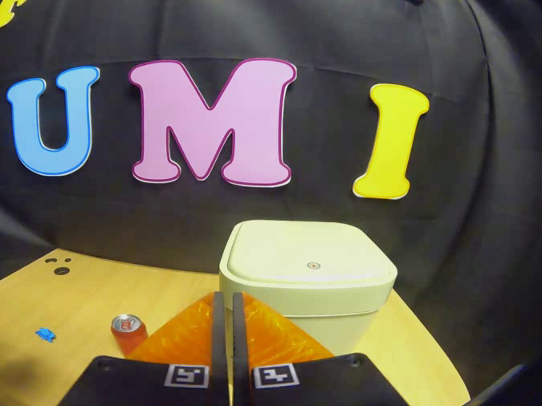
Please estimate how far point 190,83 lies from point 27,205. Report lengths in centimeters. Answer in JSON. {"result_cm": 66.5}
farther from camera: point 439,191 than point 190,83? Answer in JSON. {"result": true}
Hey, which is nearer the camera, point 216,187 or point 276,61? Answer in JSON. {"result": "point 276,61"}
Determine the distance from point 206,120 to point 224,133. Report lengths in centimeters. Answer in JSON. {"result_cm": 4.7}
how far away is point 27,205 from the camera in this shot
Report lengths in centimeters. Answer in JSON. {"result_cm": 53.6}
